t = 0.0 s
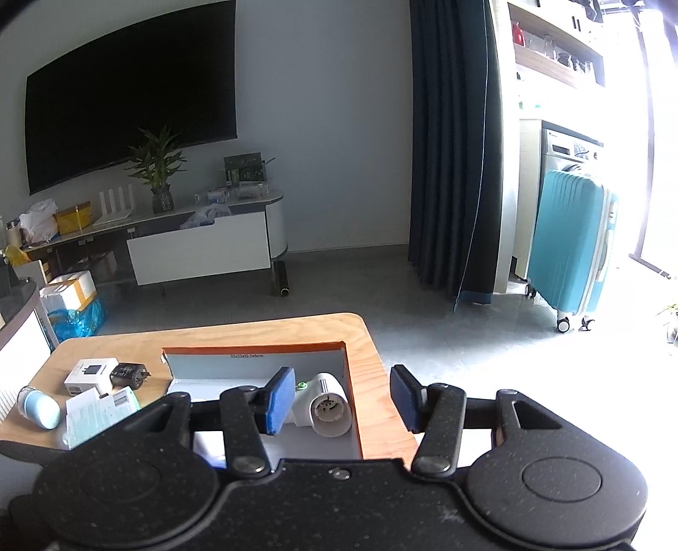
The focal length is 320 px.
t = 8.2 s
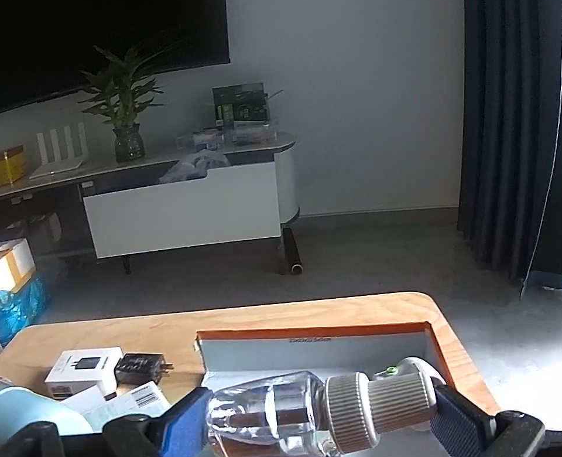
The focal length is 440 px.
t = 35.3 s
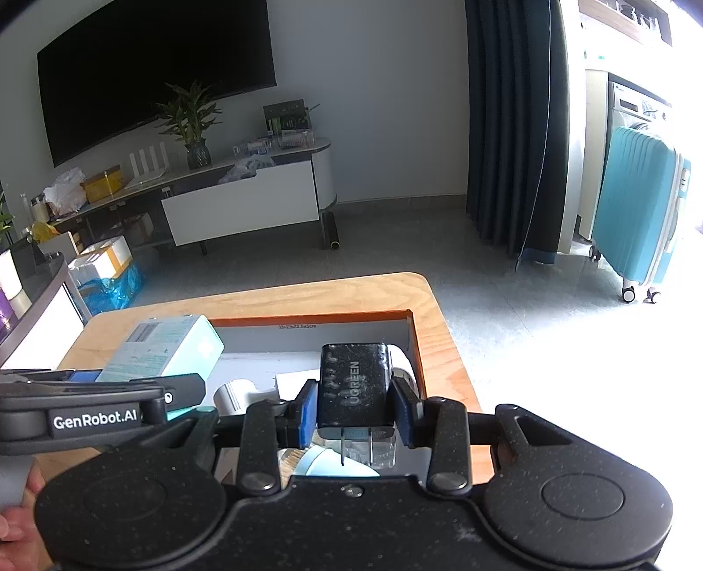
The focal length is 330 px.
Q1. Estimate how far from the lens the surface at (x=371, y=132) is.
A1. 1300 mm

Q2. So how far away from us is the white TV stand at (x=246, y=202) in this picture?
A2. 1043 mm

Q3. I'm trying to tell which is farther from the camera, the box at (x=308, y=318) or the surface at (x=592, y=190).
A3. the surface at (x=592, y=190)

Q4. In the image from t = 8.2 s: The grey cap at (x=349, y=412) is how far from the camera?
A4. 105 mm

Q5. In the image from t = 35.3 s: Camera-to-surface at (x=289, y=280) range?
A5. 1141 mm

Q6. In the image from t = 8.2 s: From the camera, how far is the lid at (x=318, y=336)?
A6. 376 mm

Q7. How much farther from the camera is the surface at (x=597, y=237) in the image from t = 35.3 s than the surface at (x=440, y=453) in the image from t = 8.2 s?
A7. 768 mm

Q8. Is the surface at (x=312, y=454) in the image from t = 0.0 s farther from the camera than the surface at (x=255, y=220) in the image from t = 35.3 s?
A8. no

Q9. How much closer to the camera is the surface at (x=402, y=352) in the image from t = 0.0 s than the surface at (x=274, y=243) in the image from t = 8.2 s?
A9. 658 mm

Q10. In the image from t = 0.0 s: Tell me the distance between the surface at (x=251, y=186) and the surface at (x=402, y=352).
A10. 898 mm

